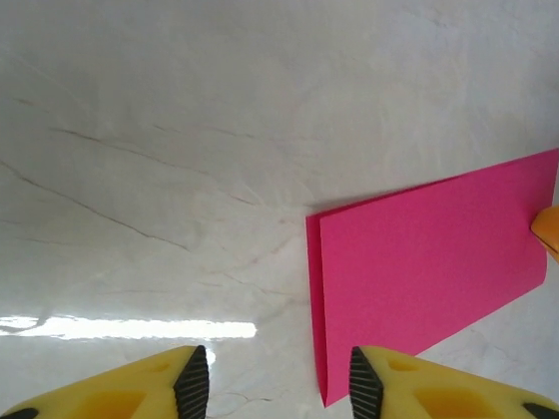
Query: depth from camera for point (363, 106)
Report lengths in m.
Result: 0.161 m from the camera.
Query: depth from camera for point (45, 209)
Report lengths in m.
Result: 0.111 m from the camera.
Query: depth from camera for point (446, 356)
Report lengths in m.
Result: 0.236 m from the camera.
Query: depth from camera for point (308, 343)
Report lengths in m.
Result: 0.175 m from the camera.
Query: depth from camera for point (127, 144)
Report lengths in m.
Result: 0.118 m from the camera.
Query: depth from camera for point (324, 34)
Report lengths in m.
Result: 0.144 m from the camera.
